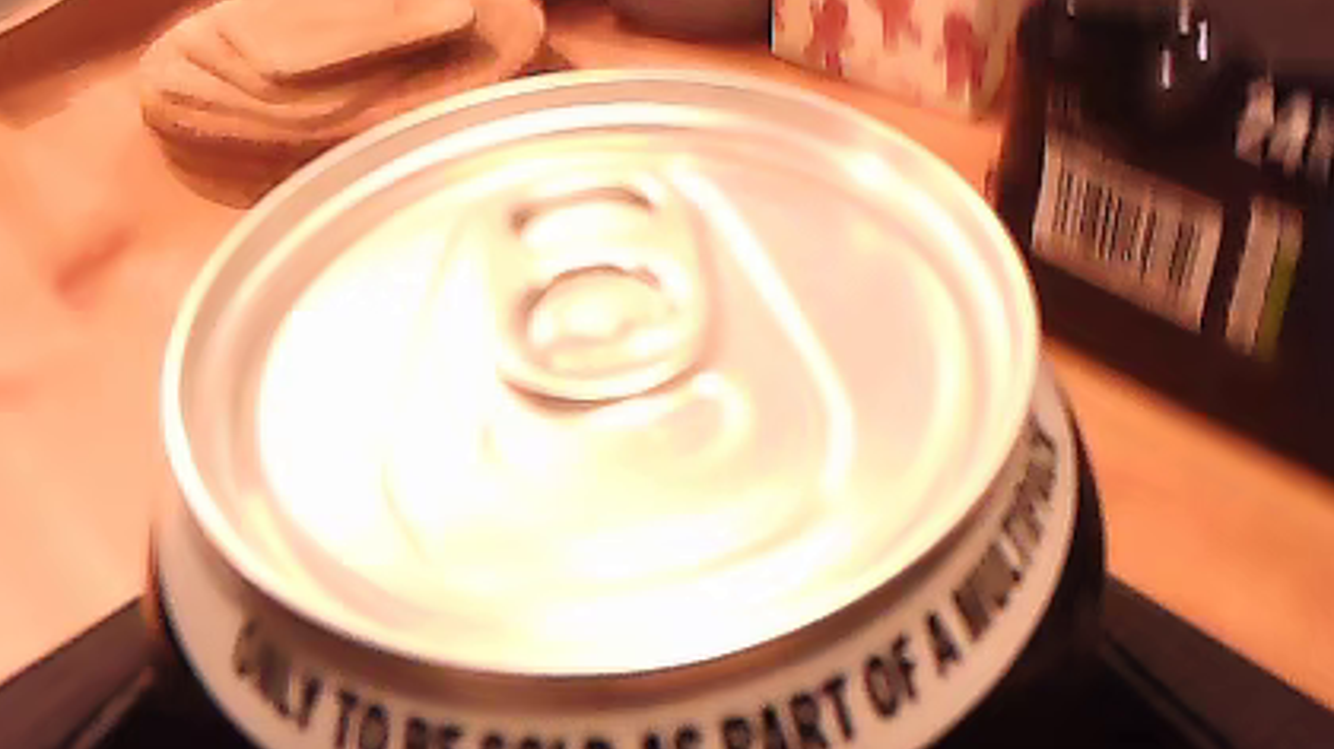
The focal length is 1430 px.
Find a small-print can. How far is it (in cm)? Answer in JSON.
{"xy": [630, 547], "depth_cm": 7.4}
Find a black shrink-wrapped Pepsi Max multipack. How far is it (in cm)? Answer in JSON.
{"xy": [1307, 179], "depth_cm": 37.0}
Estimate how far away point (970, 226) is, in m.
0.09
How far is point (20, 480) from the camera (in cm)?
45.0
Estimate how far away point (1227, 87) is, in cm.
38.0
